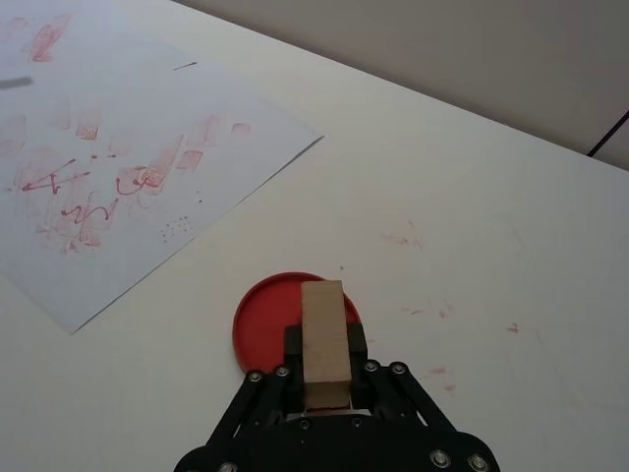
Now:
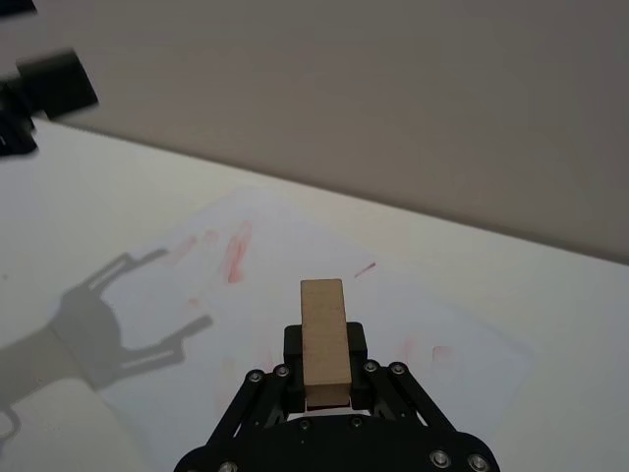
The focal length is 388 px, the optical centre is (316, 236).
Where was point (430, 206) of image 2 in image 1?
[266, 32]
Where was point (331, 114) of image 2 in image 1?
out of view
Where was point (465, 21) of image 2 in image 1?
out of view
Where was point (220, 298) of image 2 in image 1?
[21, 73]
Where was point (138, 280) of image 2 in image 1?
out of view
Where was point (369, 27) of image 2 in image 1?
out of view
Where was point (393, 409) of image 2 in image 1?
on the gripper
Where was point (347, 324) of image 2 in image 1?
on the gripper
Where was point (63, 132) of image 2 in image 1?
out of view
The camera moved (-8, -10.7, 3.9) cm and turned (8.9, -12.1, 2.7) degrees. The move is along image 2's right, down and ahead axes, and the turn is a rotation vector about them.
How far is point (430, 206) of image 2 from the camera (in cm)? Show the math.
Match in image 1: (266, 32)
Lens distortion: small
Without the rotation = (266, 32) rotated by (-8.9, 12.1, -2.7) degrees = (341, 105)
Disparity in y = 105 − 206 = -101 px
Pixels from centre = 105 − 236 = -131 px
Depth = (focal length × move down − pixels from centre × move ahead) / disparity = (388 × (-10.7) − (-131) × 3.9) / (-101) = (-4151.6 − (-510.9)) / (-101) = -3640.7 / (-101) = 36.0 cm
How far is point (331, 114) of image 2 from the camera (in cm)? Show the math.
Match in image 1: out of view, so can't triangulate
Estimated depth ≈ 33.0 cm
